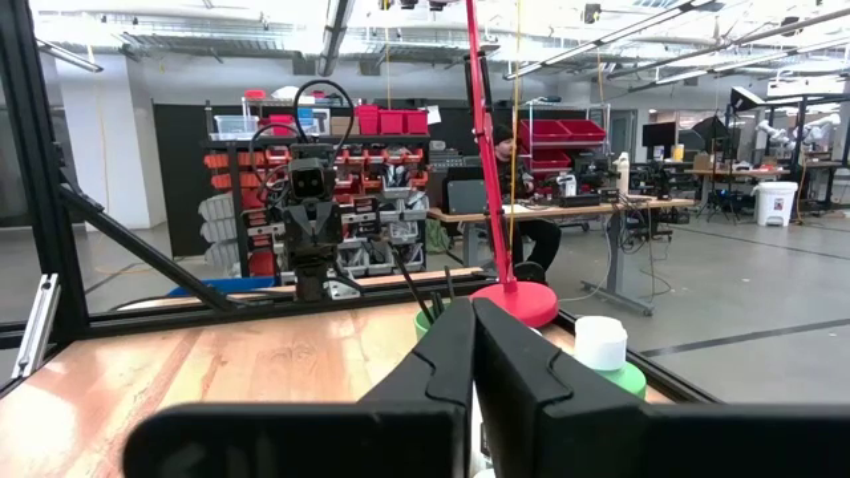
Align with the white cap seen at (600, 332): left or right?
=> Right
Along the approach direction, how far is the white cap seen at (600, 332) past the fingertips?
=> About 10.5cm
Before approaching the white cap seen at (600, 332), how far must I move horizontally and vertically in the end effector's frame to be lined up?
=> Right by 8.3cm and down by 7.3cm
